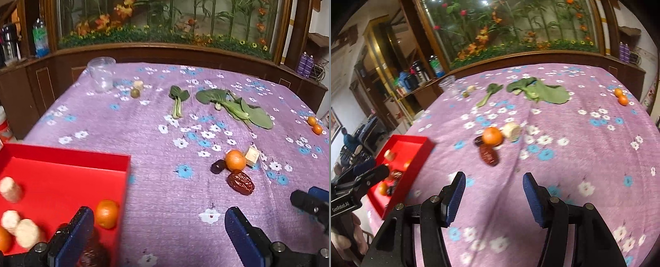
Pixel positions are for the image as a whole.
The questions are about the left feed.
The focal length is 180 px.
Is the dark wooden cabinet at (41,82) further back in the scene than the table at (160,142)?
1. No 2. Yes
2
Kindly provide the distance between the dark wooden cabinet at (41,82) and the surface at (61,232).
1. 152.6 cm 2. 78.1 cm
1
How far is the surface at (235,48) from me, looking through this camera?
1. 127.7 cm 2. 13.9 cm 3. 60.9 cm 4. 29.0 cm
1
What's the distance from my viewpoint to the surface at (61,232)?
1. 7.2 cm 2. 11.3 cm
1
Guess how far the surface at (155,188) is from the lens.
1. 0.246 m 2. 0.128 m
1
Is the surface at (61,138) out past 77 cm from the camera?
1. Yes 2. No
2
